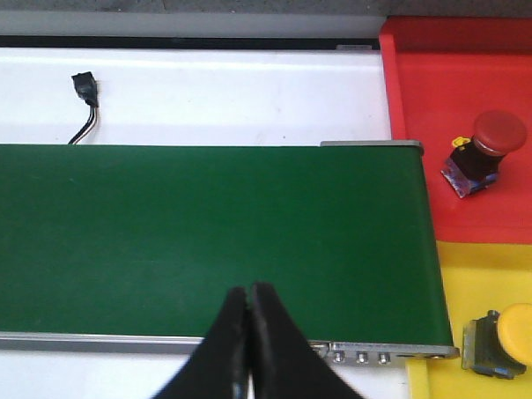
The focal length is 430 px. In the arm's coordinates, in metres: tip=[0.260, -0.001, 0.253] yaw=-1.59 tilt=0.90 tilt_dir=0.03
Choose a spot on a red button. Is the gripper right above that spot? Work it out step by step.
Red button: pixel (498, 128)
Spot straight below the gripper: (275, 398)
Gap right in the picture ≈ 0.177 m
Gap up in the picture ≈ 0.182 m
Picture right, in the arm's axes = (cos(yaw), sin(yaw)) = (cos(-1.59), sin(-1.59)) = (-0.019, -1.000)
Picture up, in the arm's axes = (-sin(yaw), cos(yaw)) = (1.000, -0.019)
Move = gap right × picture right + gap up × picture up = 0.177 × (-0.019, -1.000) + 0.182 × (1.000, -0.019) = (0.179, -0.180) m
Goal = tip + move = (0.260, -0.001) + (0.179, -0.180) = (0.439, -0.181) m
Distance to move = √(0.179² + (-0.180)²) = 0.254 m
Lined up (within 0.02 m)? 0.254 ≥ 0.02, so no
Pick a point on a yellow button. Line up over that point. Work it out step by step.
Yellow button: pixel (515, 321)
Spot straight below the gripper: (275, 398)
Gap right in the picture ≈ 0.148 m
Gap up in the picture ≈ 0.040 m
Picture right, in the arm's axes = (cos(yaw), sin(yaw)) = (cos(-1.59), sin(-1.59)) = (-0.019, -1.000)
Picture up, in the arm's axes = (-sin(yaw), cos(yaw)) = (1.000, -0.019)
Move = gap right × picture right + gap up × picture up = 0.148 × (-0.019, -1.000) + 0.040 × (1.000, -0.019) = (0.037, -0.149) m
Goal = tip + move = (0.260, -0.001) + (0.037, -0.149) = (0.297, -0.150) m
Distance to move = √(0.037² + (-0.149)²) = 0.154 m
Lined up before the move (within 0.02 m)? 0.154 ≥ 0.02, so no
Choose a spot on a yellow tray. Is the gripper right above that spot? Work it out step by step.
Yellow tray: pixel (488, 277)
Spot straight below the gripper: (275, 398)
Gap right in the picture ≈ 0.174 m
Gap up in the picture ≈ 0.094 m
Picture right, in the arm's axes = (cos(yaw), sin(yaw)) = (cos(-1.59), sin(-1.59)) = (-0.019, -1.000)
Picture up, in the arm's axes = (-sin(yaw), cos(yaw)) = (1.000, -0.019)
Move = gap right × picture right + gap up × picture up = 0.174 × (-0.019, -1.000) + 0.094 × (1.000, -0.019) = (0.091, -0.176) m
Goal = tip + move = (0.260, -0.001) + (0.091, -0.176) = (0.351, -0.177) m
Distance to move = √(0.091² + (-0.176)²) = 0.198 m
Lined up (within 0.02 m)? 0.198 ≥ 0.02, so no
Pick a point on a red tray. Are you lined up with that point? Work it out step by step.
Red tray: pixel (453, 68)
Spot straight below the gripper: (275, 398)
Gap right in the picture ≈ 0.198 m
Gap up in the picture ≈ 0.319 m
Picture right, in the arm's axes = (cos(yaw), sin(yaw)) = (cos(-1.59), sin(-1.59)) = (-0.019, -1.000)
Picture up, in the arm's axes = (-sin(yaw), cos(yaw)) = (1.000, -0.019)
Move = gap right × picture right + gap up × picture up = 0.198 × (-0.019, -1.000) + 0.319 × (1.000, -0.019) = (0.315, -0.204) m
Goal = tip + move = (0.260, -0.001) + (0.315, -0.204) = (0.575, -0.205) m
Distance to move = √(0.315² + (-0.204)²) = 0.375 m
Lined up (within 0.02 m)? 0.375 ≥ 0.02, so no
